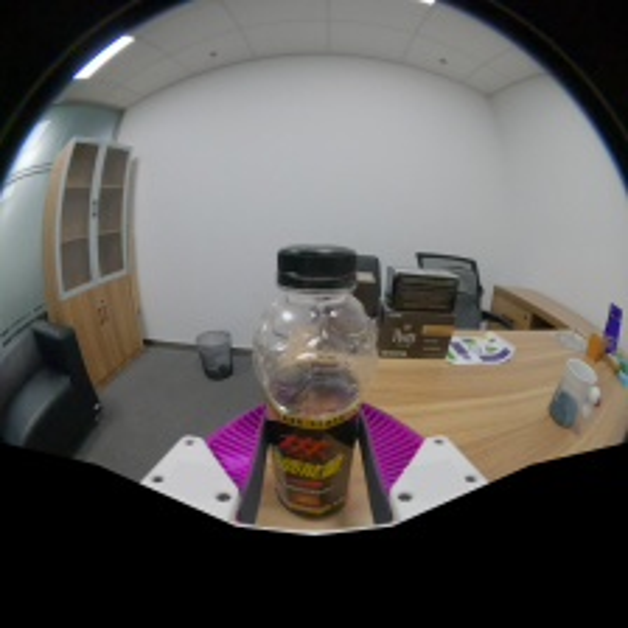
**Which is further into the scene, the wooden desk located at 506,402 or the spot at pixel 138,211? Tell me briefly.**
Farther: the spot at pixel 138,211

**In this picture, how far from the camera is the spot at pixel 466,172, in m? Tell me briefly.**
Maybe 1.3 m.

**Distance between the monitor located at 421,298 and the spot at pixel 144,405 please
Report lengths in m. Tell me briefly.**
Roughly 1.6 m.

